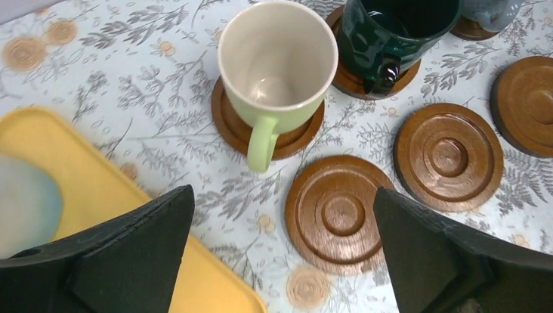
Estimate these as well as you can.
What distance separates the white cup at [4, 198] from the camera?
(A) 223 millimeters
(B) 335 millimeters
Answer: A
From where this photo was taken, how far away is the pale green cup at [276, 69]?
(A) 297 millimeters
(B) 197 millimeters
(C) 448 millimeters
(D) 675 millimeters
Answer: A
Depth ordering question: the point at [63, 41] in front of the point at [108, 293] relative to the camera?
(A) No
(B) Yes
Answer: A
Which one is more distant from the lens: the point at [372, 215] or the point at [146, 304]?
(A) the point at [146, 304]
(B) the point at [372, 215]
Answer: B
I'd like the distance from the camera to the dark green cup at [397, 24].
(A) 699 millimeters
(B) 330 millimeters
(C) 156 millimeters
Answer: B
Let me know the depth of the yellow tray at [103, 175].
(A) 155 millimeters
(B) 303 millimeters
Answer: B
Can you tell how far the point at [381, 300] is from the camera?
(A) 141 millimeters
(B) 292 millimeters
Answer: B
